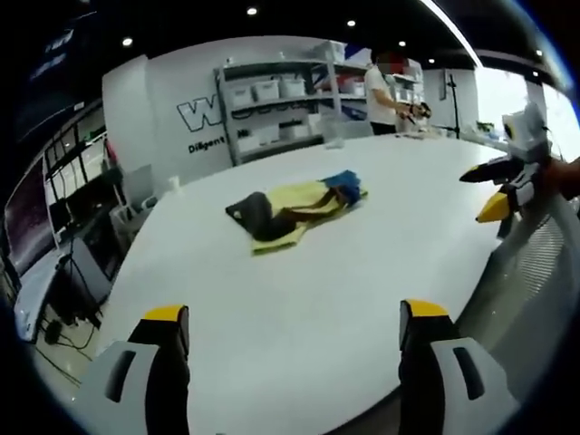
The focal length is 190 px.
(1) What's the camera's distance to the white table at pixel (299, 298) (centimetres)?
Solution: I'd estimate 22.9 cm.
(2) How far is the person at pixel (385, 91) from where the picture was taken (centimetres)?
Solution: About 134.0 cm.
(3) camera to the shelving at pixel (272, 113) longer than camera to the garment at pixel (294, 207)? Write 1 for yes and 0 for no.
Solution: 1
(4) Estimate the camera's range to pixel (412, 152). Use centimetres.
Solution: 80.5 cm from the camera.
